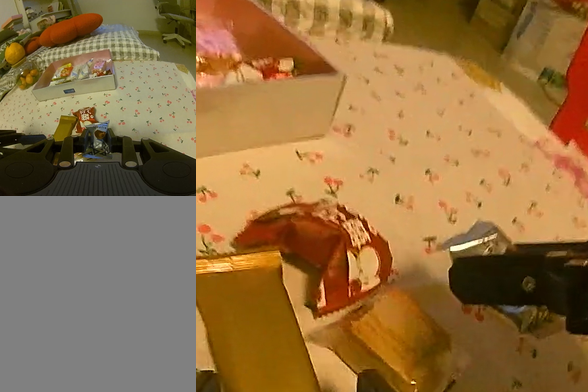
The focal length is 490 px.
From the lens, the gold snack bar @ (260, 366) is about 16.5 cm away.
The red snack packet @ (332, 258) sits 20.3 cm from the camera.
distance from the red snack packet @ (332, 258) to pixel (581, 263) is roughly 11.0 cm
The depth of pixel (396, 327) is 19.1 cm.
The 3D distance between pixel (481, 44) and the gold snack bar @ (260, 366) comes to 186.2 cm.
